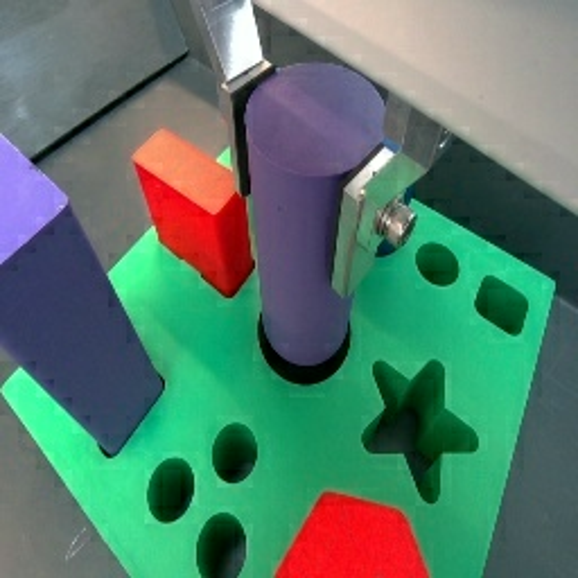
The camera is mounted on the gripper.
Depth-wise, of the spot at x=357, y=129 and the spot at x=217, y=165, the nearer is the spot at x=357, y=129.
As for the spot at x=263, y=163 and the spot at x=477, y=326, the farther away is the spot at x=477, y=326.
The depth of the spot at x=188, y=533 is 155 mm.
In this photo, of the spot at x=240, y=120 and the spot at x=161, y=32, the more distant one is the spot at x=161, y=32.
Between the spot at x=240, y=120 and the spot at x=263, y=163, the distance is 28 mm.
The direct distance between the spot at x=357, y=129 and the spot at x=217, y=165 works out to 89 mm.
